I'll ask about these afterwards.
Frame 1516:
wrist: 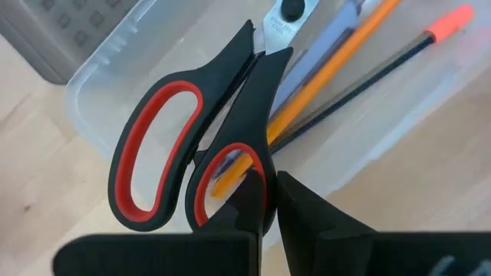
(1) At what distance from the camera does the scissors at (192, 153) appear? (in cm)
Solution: 10.4 cm.
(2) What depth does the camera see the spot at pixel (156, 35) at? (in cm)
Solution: 15.1 cm.
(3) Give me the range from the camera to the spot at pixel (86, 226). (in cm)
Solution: 17.1 cm.
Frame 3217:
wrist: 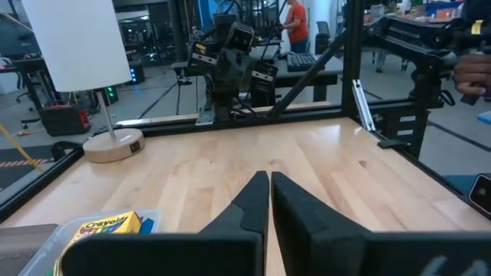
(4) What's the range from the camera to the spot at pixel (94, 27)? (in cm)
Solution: 50.4 cm.
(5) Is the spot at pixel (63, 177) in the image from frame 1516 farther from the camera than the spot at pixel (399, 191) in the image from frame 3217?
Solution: No.
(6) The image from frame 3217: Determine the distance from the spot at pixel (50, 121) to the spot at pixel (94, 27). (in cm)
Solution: 369.2 cm.
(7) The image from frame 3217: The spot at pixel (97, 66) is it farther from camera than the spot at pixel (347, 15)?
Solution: No.
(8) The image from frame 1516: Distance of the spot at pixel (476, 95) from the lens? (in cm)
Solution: 14.2 cm.
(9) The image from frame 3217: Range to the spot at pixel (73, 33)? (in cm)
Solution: 48.8 cm.
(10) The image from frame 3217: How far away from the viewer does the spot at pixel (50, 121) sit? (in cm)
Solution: 334.3 cm.
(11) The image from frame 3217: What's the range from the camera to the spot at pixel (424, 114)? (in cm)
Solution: 72.5 cm.
